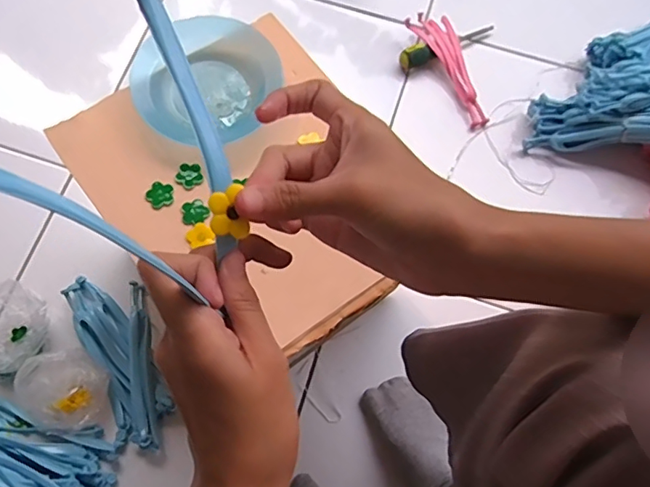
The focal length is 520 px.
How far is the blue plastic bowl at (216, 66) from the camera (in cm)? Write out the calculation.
Opposite edges: (128, 78), (284, 78)
Physical span: about 14.1 cm
Apparent span = 284 - 128 = 156 px
Depth = focal length * physical span / apparent span = 520 * 14.1 / 156 = 47.0 cm
